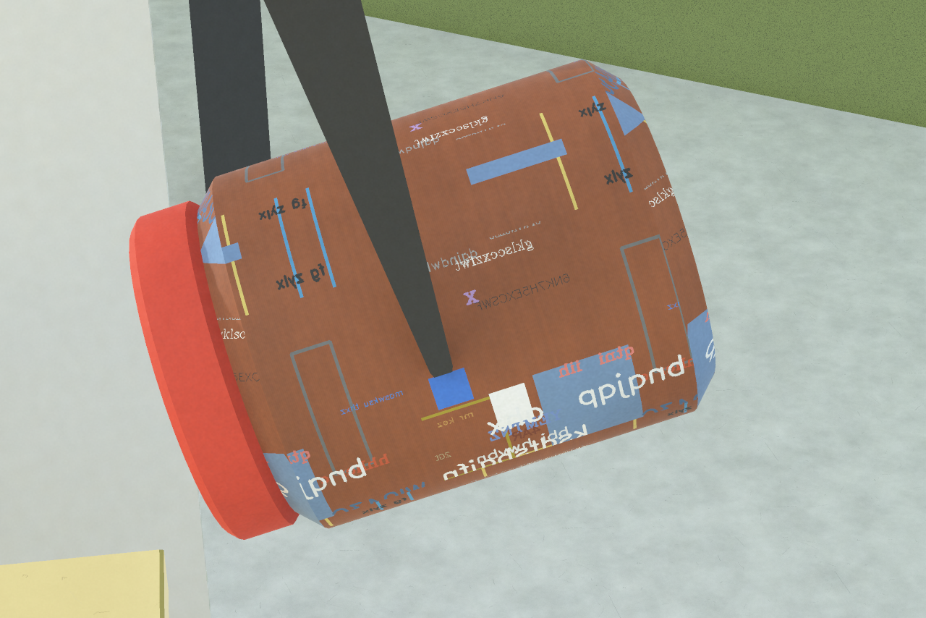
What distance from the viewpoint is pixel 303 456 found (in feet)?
1.14

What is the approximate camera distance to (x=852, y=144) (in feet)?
11.12

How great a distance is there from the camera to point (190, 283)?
34.8 cm

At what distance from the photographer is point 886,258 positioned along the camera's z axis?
2983mm

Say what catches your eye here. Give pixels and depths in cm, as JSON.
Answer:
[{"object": "jar", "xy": [516, 294], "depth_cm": 34.0}]

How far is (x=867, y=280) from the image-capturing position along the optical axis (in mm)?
2917

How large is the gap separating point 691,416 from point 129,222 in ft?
5.34

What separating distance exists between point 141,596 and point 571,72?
518 mm

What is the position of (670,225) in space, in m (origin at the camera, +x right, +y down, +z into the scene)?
(0.041, -0.016, 0.343)

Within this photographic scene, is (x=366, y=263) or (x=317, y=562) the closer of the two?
(x=366, y=263)

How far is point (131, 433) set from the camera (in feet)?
3.65

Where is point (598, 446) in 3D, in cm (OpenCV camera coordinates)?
(19.4, 19.6, 249.9)

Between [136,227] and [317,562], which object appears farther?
[317,562]

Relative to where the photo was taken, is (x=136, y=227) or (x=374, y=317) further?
(x=136, y=227)

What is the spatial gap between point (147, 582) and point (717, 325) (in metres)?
2.05

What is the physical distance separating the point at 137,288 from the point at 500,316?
0.240ft

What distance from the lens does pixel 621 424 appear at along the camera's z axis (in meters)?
0.36

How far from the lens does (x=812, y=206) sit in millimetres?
3157
